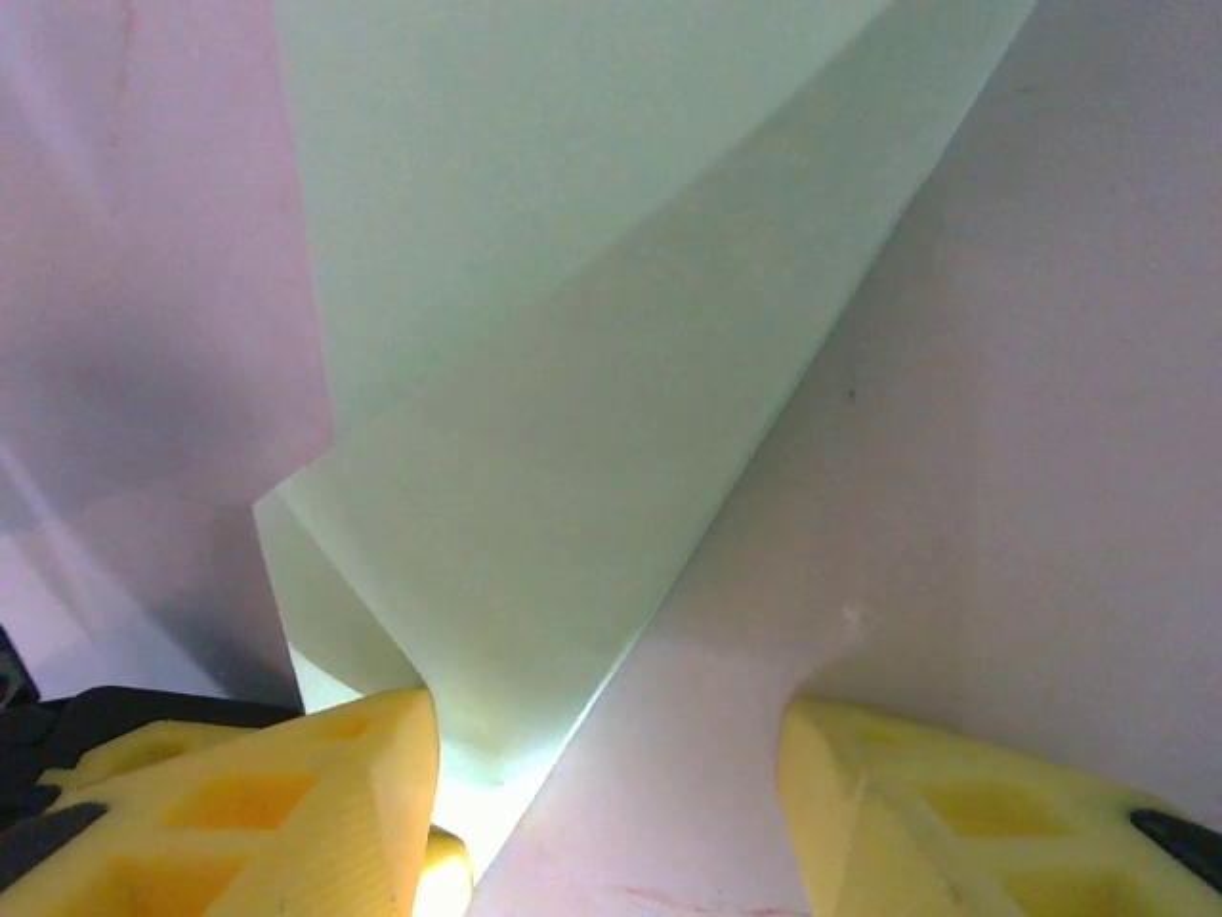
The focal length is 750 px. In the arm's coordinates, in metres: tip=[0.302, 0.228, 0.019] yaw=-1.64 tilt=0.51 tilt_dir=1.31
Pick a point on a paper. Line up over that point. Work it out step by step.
Paper: pixel (510, 520)
Spot straight below the gripper: (643, 694)
Error right in the picture ≈ -0.020 m
Error up in the picture ≈ 0.022 m
Picture right, in the arm's axes = (cos(yaw), sin(yaw)) = (cos(-1.64), sin(-1.64)) = (-0.069, -0.998)
Picture up, in the arm's axes = (-sin(yaw), cos(yaw)) = (0.998, -0.069)
Move = error right × picture right + error up × picture up = -0.020 × (-0.069, -0.998) + 0.022 × (0.998, -0.069) = (0.023, 0.018) m
New position = tip + move = (0.302, 0.228) + (0.023, 0.018) = (0.325, 0.246) m
Length of the move = √(0.023² + 0.018²) = 0.029 m
Already lined up (within 0.02 m)? 0.029 ≥ 0.02, so no
